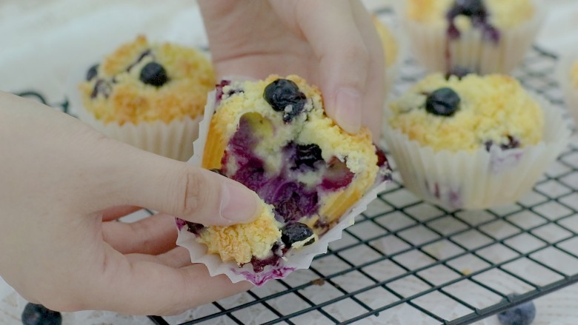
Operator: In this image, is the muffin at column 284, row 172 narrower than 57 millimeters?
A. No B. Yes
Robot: A.
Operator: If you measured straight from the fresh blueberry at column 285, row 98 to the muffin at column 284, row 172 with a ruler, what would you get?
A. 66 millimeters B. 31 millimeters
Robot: B.
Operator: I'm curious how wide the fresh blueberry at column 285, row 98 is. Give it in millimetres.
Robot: 13 millimeters
